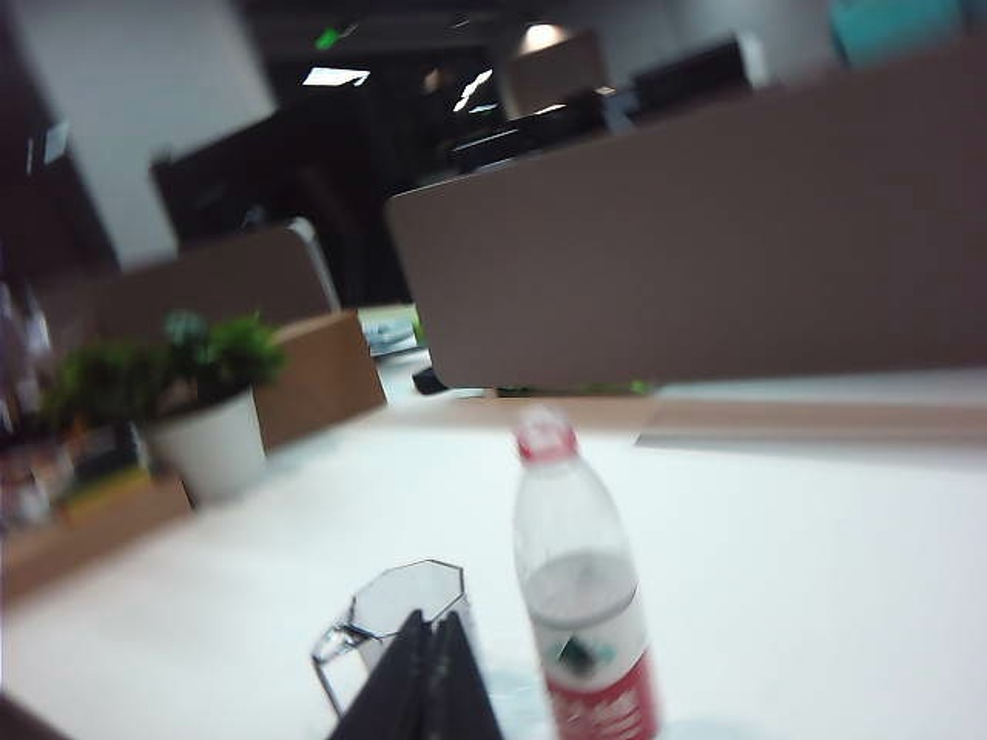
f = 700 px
- the bottle ahead of fingertips along the approach axis: 18 centimetres
- the bottle horizontal side vs hand: right
